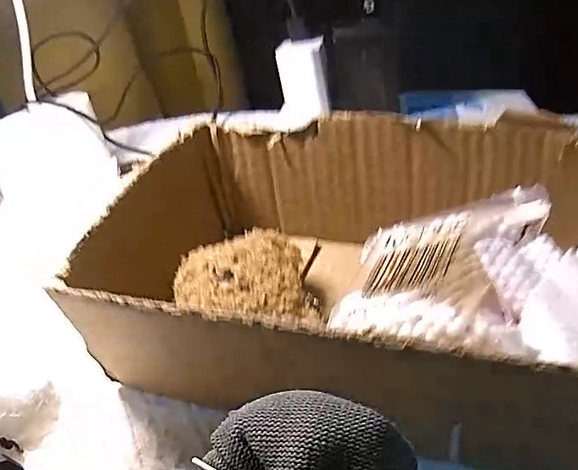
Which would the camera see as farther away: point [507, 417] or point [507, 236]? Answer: Point [507, 236] sits farther back.
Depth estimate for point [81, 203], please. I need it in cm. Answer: Its depth is about 35.9 centimeters.
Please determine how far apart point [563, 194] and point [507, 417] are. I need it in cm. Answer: 12.3 centimeters
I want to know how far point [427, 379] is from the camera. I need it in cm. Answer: That's 12.4 centimeters.
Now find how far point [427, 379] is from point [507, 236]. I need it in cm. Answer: Roughly 8.1 centimeters in a straight line.
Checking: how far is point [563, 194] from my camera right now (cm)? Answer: Around 20.7 centimeters.
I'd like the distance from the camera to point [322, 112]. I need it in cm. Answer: Its depth is about 34.4 centimeters.
